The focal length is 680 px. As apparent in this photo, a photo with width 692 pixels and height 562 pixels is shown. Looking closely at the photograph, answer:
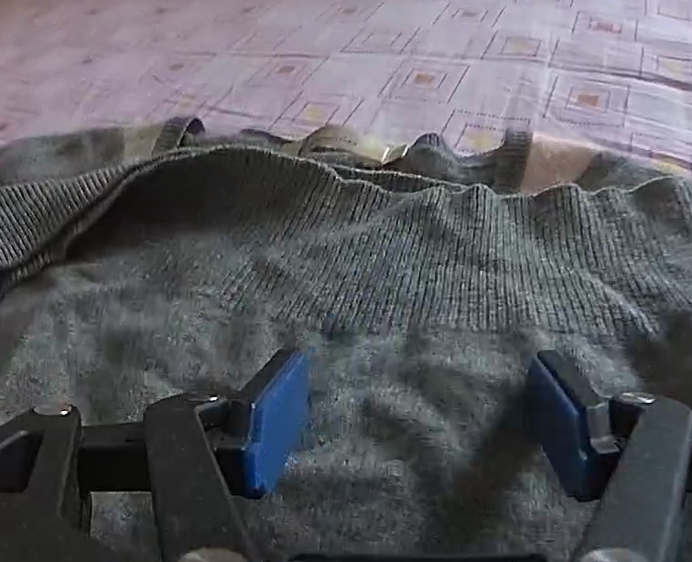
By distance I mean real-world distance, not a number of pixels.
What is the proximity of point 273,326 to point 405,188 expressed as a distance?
7.9 centimetres

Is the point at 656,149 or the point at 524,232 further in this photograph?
the point at 656,149

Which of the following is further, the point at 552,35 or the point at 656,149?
the point at 552,35

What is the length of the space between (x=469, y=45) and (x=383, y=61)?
0.153ft

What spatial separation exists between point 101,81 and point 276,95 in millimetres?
136

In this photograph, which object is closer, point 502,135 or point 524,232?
point 524,232

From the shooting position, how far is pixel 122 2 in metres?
0.513

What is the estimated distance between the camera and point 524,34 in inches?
13.43

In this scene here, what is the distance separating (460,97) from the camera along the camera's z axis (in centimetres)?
30.6

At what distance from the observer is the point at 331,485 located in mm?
138

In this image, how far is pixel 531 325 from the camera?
0.578ft

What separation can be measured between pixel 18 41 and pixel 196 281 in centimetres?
40.6

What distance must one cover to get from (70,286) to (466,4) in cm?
29.2

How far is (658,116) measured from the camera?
269 mm

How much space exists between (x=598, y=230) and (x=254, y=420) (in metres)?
0.140

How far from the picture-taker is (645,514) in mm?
65

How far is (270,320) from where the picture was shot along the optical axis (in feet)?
0.623

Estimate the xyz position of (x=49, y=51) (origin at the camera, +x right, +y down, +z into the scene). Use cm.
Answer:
(-22.5, -16.4, 45.7)

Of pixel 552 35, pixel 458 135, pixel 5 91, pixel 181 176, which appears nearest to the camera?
pixel 181 176

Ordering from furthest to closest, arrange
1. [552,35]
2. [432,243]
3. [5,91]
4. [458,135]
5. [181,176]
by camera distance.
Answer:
[5,91]
[552,35]
[458,135]
[181,176]
[432,243]

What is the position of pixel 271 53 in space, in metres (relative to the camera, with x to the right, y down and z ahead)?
(-0.045, -0.130, 0.378)

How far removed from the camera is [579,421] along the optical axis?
0.101m

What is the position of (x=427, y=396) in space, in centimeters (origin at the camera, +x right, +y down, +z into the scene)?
(1.8, 2.6, 15.3)
